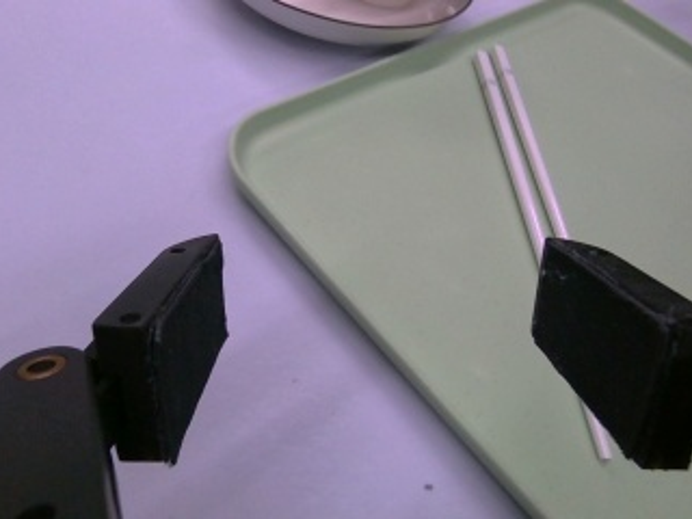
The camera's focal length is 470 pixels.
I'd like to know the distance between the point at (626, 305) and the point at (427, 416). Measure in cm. Estimated: 11.1 centimetres.
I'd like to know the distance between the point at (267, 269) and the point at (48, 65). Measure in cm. Estimated: 16.1 centimetres.
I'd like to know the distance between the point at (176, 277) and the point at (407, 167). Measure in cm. Estimated: 17.7 centimetres.
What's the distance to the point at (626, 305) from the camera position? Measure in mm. 78 millimetres or so.
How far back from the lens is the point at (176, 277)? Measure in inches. Maybe 3.3 inches.
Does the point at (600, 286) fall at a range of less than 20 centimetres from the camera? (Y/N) Y
